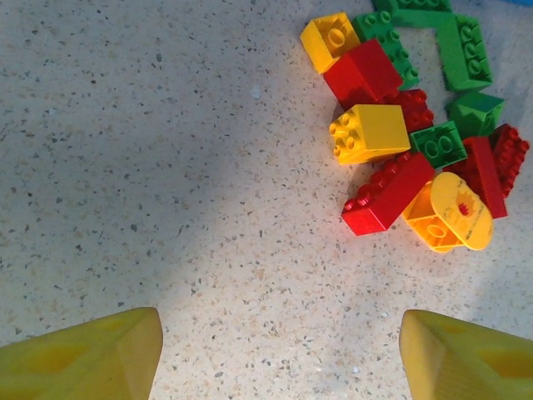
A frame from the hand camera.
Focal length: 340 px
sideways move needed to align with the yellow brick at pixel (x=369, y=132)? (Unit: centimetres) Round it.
right by 6 centimetres
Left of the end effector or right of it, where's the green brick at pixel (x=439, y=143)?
right
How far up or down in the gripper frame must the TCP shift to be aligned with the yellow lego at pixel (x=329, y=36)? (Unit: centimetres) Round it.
up by 7 centimetres
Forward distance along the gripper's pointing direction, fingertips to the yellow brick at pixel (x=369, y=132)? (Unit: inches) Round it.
~6 inches
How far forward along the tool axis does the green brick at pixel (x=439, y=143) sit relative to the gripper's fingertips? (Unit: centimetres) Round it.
~18 centimetres
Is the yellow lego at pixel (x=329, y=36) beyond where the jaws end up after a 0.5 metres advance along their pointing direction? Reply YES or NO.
NO
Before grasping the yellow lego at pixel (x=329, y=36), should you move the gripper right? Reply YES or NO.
YES
